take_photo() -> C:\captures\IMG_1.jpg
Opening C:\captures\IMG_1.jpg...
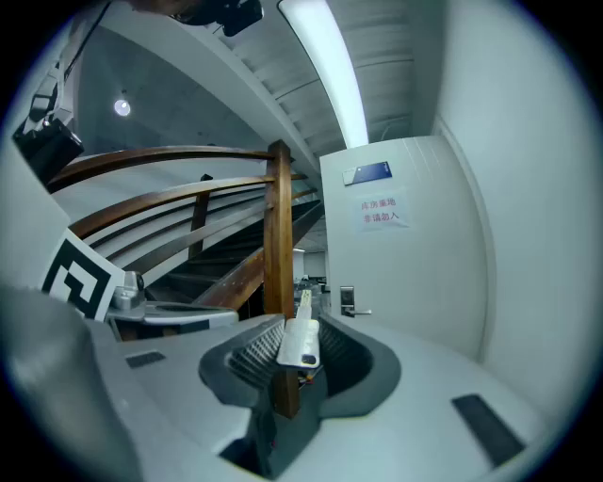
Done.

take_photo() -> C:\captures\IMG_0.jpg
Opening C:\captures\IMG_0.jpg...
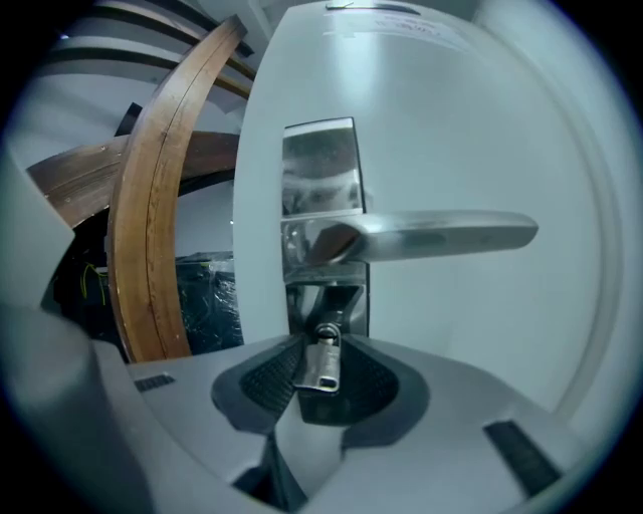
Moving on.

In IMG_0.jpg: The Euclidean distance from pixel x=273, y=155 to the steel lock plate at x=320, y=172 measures 0.05 meters.
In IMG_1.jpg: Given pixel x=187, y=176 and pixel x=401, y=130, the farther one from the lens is pixel x=187, y=176.
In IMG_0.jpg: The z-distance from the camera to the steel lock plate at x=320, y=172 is 0.11 meters.
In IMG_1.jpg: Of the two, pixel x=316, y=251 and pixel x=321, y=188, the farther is pixel x=316, y=251.
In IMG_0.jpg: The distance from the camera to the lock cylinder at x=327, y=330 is 0.11 meters.
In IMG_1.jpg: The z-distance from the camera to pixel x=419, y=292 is 0.55 meters.
